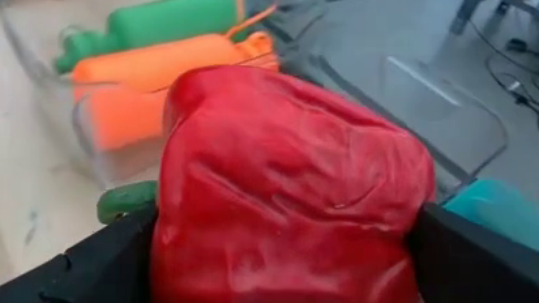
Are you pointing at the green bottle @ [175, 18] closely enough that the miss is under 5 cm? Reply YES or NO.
NO

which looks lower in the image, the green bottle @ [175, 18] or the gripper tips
The gripper tips.

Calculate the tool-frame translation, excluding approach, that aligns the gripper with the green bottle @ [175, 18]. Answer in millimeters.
74 mm to the left, 28 mm up.

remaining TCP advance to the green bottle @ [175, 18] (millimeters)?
323 mm.

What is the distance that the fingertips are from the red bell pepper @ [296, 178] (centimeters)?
Roughly 2.7 cm.

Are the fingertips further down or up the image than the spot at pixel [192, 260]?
Up.

